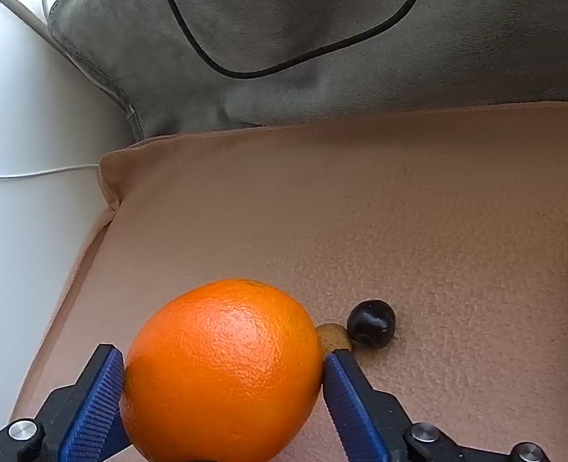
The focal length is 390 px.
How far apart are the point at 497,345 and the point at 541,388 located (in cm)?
3.2

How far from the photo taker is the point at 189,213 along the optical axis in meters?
0.329

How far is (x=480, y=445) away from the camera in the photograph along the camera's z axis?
14.3 cm

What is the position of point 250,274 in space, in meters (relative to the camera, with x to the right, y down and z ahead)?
(-0.023, 0.029, 0.264)

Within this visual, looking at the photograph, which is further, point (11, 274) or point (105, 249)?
point (105, 249)

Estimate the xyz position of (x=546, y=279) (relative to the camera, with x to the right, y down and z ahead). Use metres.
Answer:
(0.135, 0.022, 0.165)

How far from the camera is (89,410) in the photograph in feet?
0.254

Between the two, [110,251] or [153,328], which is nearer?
[153,328]

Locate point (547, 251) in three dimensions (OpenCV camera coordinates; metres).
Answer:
(0.140, 0.008, 0.171)

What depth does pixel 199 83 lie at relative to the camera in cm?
32.3

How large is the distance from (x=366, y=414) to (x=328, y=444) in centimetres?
11.5

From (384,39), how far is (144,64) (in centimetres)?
21.7

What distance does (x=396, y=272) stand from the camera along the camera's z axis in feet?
0.697

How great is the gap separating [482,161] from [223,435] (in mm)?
207

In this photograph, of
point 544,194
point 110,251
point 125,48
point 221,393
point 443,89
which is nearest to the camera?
point 221,393

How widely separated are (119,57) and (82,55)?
0.153 feet

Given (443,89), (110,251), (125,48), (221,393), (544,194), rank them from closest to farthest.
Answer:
(221,393)
(544,194)
(443,89)
(125,48)
(110,251)

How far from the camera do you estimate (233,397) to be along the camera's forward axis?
3.86 inches

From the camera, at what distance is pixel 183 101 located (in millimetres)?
350

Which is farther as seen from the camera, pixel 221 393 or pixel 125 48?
pixel 125 48

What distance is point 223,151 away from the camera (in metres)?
0.347

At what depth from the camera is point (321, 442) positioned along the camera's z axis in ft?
0.592

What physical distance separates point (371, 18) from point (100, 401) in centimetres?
22.4
